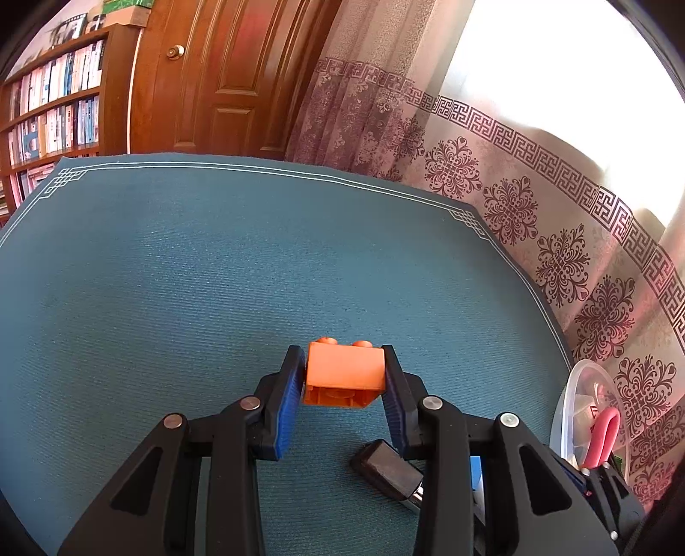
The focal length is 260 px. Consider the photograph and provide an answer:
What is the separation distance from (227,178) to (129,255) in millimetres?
159

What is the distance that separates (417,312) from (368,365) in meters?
0.123

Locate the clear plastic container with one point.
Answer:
[574,411]

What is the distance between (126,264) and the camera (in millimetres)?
155

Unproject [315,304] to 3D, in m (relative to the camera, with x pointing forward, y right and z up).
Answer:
(0.189, -0.017, -0.013)

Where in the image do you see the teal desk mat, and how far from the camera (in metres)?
(214, 265), 0.184 metres

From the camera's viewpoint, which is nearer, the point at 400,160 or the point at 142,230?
the point at 142,230

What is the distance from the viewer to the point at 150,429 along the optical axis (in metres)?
0.096

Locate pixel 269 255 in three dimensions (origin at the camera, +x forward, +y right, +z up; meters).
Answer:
(0.208, -0.056, 0.025)

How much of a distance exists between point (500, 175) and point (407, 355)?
1.385 ft

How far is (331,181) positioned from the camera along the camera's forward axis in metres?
0.343

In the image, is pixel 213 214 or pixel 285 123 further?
pixel 285 123

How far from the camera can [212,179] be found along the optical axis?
10.50 inches

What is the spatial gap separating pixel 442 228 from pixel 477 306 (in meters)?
0.148

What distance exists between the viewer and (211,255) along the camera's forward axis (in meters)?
0.189

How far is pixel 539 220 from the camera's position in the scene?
338 millimetres

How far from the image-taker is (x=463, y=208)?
1.464ft

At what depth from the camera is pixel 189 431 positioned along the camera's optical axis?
6.3 centimetres

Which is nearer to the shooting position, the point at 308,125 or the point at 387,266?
the point at 387,266
